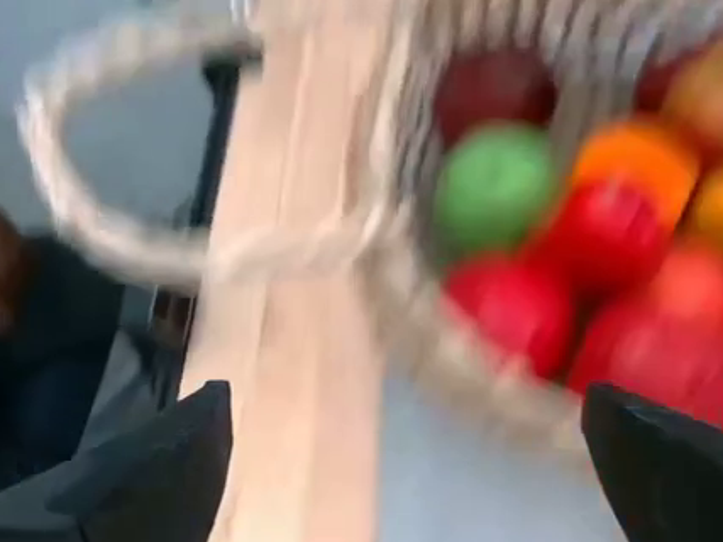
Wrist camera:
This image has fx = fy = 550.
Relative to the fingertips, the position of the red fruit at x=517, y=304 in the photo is higher.
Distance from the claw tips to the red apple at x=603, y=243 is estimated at 17.6 centimetres.
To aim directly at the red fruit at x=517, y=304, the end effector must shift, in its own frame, down.
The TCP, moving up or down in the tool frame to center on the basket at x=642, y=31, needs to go 10.4 centimetres up.
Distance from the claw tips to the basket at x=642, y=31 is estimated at 39.0 centimetres.
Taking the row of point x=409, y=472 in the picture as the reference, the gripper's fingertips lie above it.
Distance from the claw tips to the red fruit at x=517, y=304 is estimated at 15.3 centimetres.
